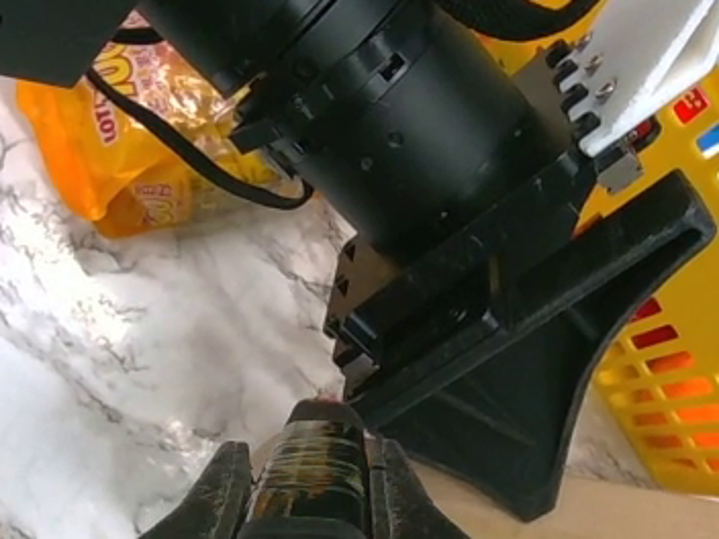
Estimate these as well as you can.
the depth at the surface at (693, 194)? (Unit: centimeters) 17.5cm.
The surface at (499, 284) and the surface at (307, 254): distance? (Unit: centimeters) 27.7cm.
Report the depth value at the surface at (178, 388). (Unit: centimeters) 42.3cm.
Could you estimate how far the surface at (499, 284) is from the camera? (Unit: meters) 0.197m.
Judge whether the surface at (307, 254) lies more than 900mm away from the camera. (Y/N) N.
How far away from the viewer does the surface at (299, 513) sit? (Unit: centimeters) 10.0cm.
